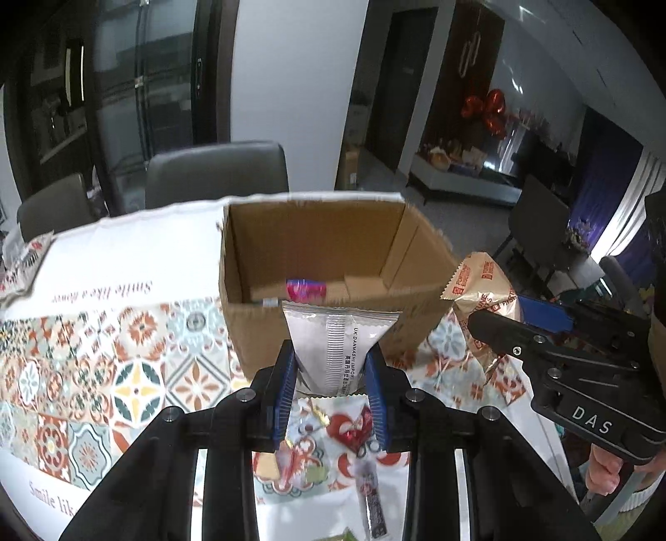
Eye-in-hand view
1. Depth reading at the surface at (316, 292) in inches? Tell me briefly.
The distance between the lens and the surface at (316, 292) is 14.1 inches.
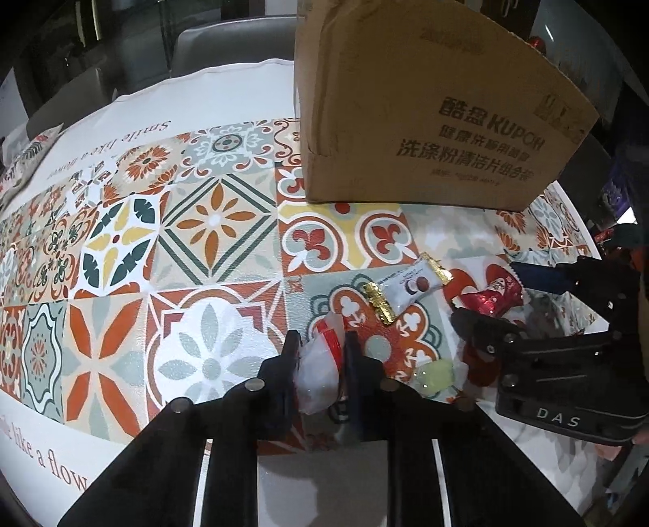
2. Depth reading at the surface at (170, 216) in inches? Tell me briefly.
The distance between the lens and the surface at (170, 216) is 6.2 inches.
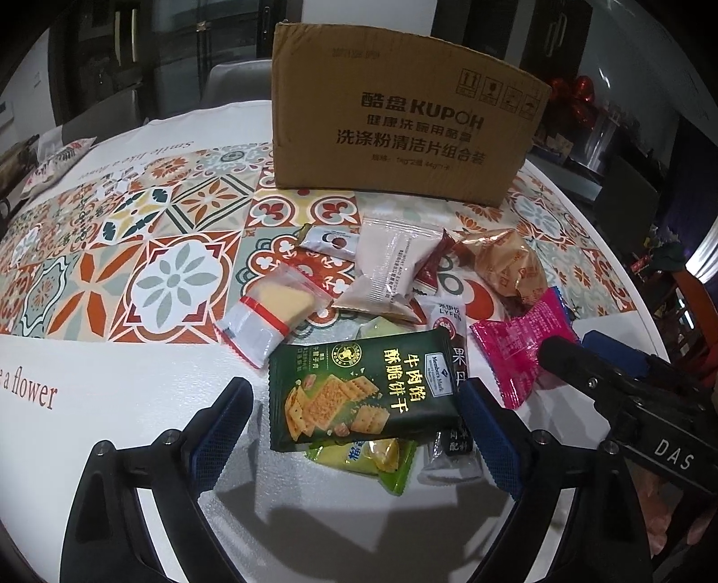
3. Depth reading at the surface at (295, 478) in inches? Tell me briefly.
The distance between the lens and the surface at (295, 478) is 4.1 inches.
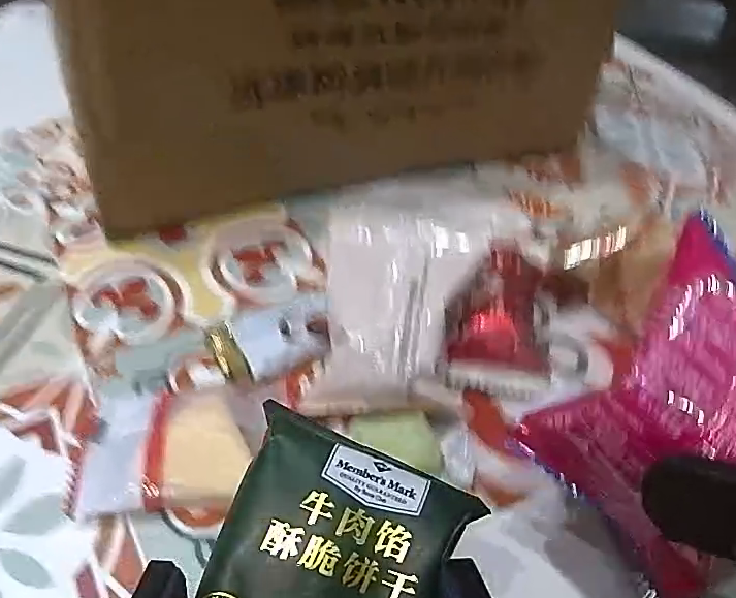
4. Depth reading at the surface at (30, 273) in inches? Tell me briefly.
The distance between the lens and the surface at (30, 273) is 8.5 inches.
